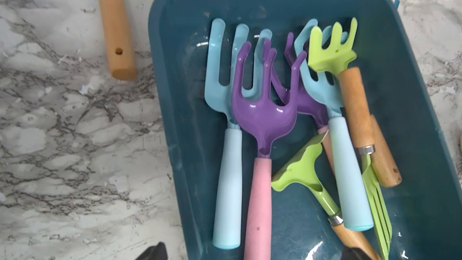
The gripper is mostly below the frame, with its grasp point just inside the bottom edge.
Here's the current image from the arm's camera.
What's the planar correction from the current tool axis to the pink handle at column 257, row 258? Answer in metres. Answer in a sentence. The sideways and vertical offset from the gripper's axis to the pink handle at column 257, row 258 is 0.004 m right and 0.089 m down.
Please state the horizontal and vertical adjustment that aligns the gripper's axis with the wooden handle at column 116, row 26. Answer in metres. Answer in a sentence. The in-plane displacement from the gripper axis to the wooden handle at column 116, row 26 amounts to 0.125 m left and 0.079 m up.
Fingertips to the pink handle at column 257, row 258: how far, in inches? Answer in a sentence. From the fingertips, the distance to the pink handle at column 257, row 258 comes to 4.2 in.
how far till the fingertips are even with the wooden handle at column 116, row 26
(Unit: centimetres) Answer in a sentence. Only counting the approach direction, the wooden handle at column 116, row 26 is forward of the fingertip plane by 15.8 cm.
